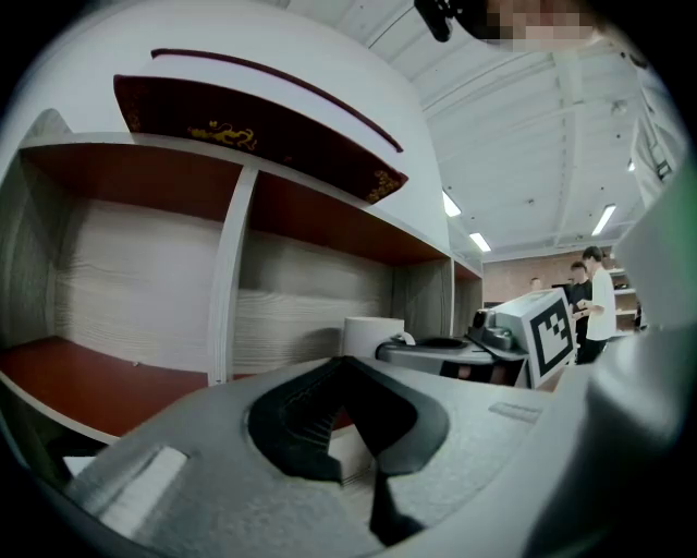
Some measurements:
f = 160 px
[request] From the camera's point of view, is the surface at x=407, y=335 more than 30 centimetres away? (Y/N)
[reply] N
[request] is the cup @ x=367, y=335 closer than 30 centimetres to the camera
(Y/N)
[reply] Y
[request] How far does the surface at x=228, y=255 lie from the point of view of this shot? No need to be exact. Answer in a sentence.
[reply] The depth is 8 centimetres.
